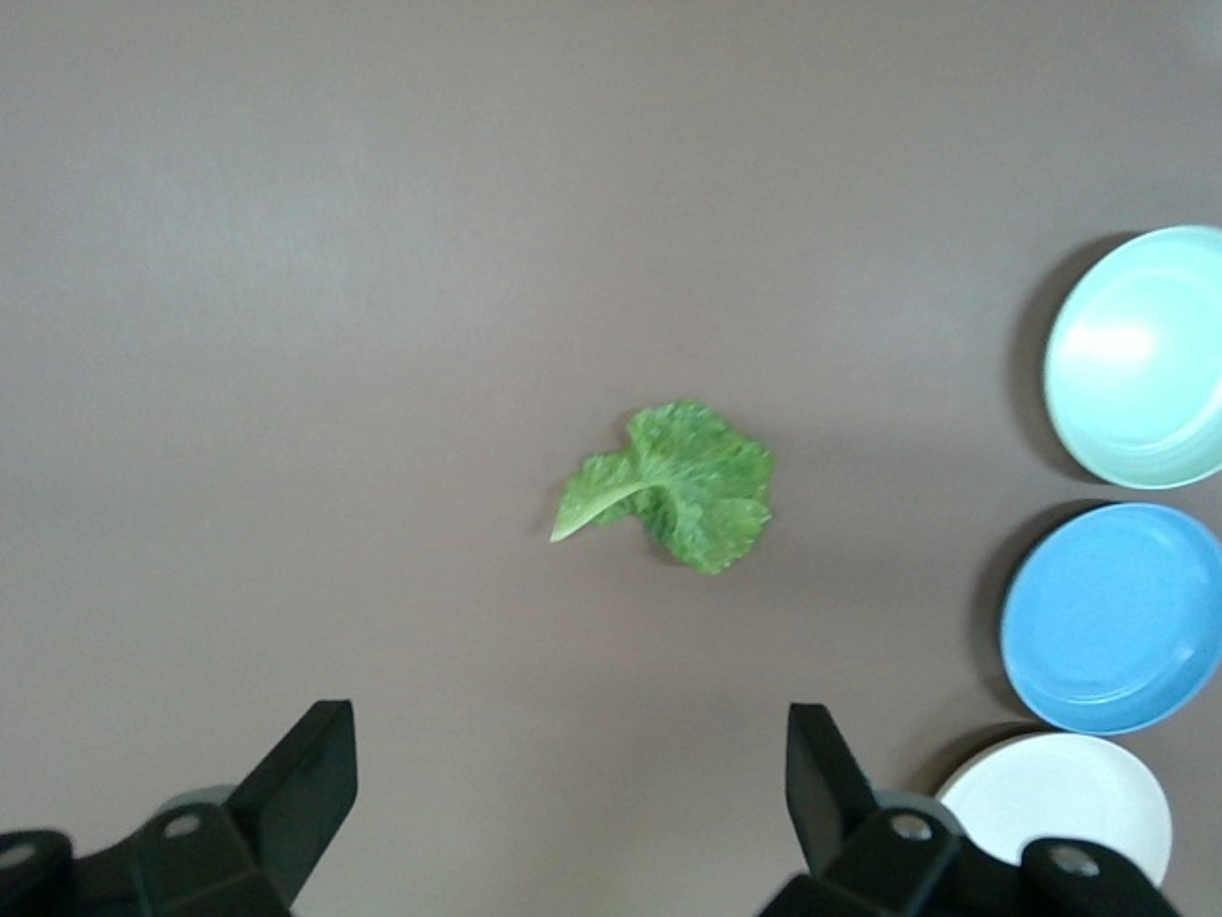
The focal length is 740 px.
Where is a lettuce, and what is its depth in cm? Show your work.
Pixel: (674, 490)
Edges: (583, 462), (768, 501)
Size in the image = √((768 − 583)² + (501 − 462)²) = 189 px
Physical size ≈ 14.3 cm
Distance from the camera = focal length × physical size / size in the image = 740 × 14.3 / 189 = 56.0 cm
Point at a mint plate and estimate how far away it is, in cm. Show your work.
Pixel: (1142, 358)
Edges: (1132, 241), (1132, 488)
Size in the image = 488 − 241 = 247 px
Physical size ≈ 18.9 cm
Distance from the camera = focal length × physical size / size in the image = 740 × 18.9 / 247 = 56.6 cm
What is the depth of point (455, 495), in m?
0.557
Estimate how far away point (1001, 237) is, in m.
0.557
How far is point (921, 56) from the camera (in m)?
0.530
